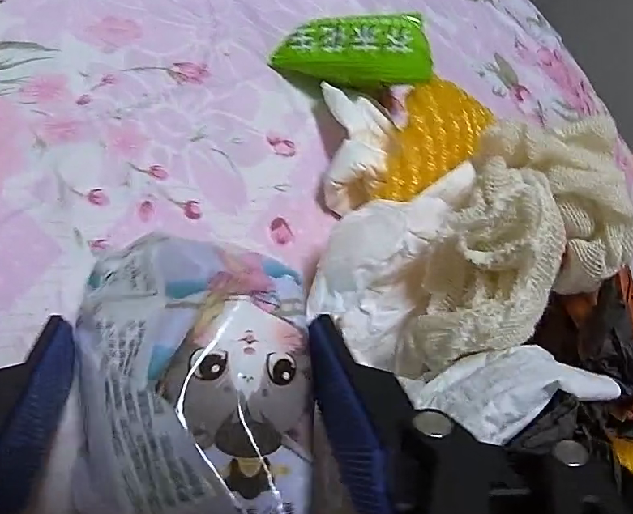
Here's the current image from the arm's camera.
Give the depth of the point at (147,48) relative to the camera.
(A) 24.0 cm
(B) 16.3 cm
B
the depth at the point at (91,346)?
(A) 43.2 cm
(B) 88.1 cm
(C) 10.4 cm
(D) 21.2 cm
C
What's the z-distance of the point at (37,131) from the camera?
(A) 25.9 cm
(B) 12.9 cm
B
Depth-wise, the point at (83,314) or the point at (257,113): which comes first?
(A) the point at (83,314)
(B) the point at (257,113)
A
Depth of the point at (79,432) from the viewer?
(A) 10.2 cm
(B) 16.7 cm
A
